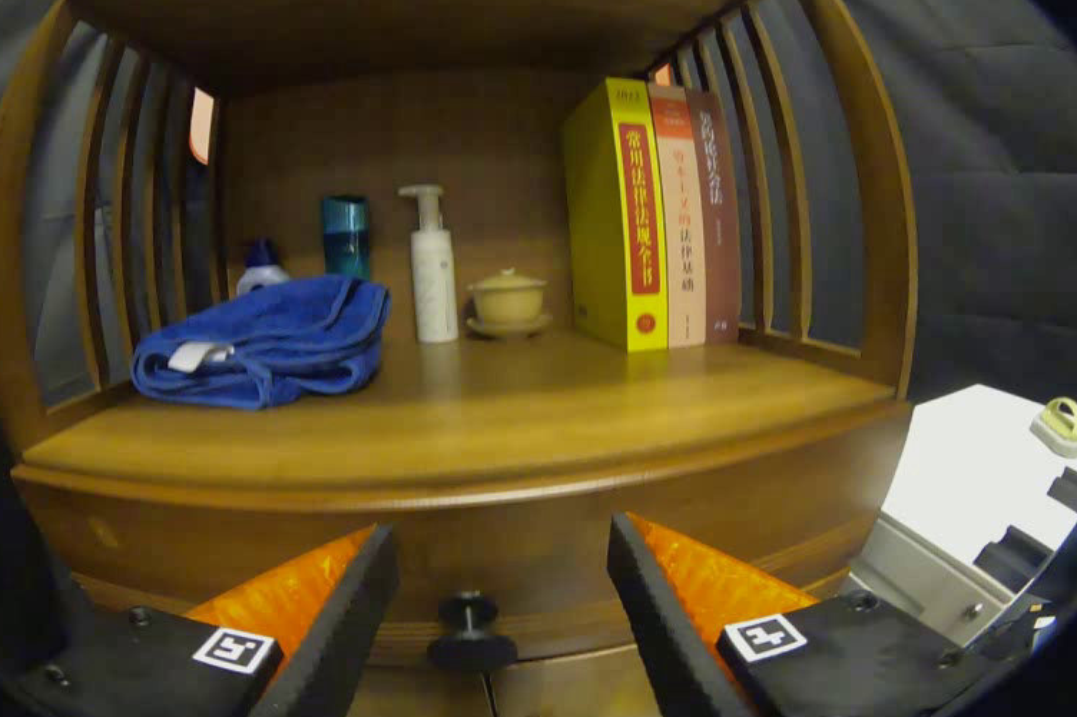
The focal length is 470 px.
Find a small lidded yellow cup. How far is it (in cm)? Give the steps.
Position in the image: (507, 301)
Endpoints: (467, 304), (543, 304)
Apparent size = 543 - 467 = 76 px
Actual size ≈ 7.9 cm
Distance = focal length * actual size / apparent size = 470 * 7.9 / 76 = 48.9 cm
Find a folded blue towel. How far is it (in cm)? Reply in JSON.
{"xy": [262, 344], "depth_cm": 29.0}
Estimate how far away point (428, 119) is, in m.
0.51
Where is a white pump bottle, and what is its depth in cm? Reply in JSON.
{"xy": [431, 266], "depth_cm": 50.4}
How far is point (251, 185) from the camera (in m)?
0.50
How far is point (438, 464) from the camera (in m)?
0.20
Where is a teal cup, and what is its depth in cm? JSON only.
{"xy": [345, 235], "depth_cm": 48.2}
